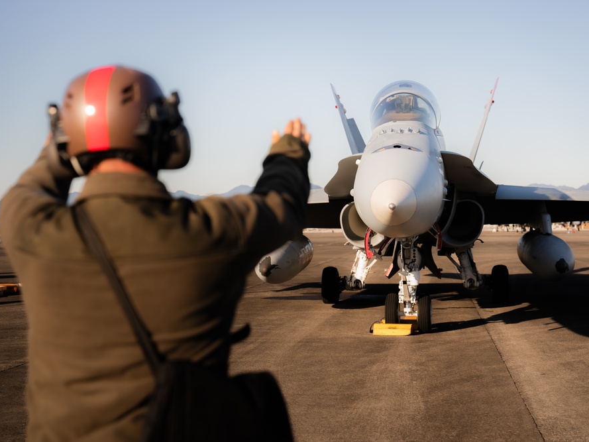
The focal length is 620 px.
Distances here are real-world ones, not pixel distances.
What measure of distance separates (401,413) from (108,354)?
443 centimetres

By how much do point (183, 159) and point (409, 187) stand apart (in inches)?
231

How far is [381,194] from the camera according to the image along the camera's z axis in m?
7.44

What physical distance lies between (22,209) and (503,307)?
39.8 feet

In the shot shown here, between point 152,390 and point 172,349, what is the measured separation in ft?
0.39

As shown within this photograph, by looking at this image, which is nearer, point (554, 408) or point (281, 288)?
point (554, 408)

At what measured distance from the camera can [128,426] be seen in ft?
5.44

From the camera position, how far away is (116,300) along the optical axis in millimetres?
1614

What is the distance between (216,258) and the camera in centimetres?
167

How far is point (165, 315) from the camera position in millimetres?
1632

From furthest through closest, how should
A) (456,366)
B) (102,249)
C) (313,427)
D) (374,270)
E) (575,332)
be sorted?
(374,270) > (575,332) > (456,366) > (313,427) > (102,249)

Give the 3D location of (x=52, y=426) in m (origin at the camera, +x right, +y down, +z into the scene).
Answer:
(-0.67, 0.57, 1.71)

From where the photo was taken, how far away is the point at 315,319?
11.2 metres

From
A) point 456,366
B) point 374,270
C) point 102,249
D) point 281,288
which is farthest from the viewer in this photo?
point 374,270

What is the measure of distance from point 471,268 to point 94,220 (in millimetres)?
10338

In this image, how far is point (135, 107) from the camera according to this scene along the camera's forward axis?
1.79 meters

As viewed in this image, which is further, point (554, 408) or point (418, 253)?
point (418, 253)

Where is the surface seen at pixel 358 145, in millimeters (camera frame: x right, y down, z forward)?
(1395, -1640, 13578)

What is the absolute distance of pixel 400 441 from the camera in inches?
192

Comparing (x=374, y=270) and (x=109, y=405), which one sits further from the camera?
(x=374, y=270)

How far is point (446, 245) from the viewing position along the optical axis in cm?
1094

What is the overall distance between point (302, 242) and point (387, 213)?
5.94 m

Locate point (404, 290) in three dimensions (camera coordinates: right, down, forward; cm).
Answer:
(170, 107, 967)
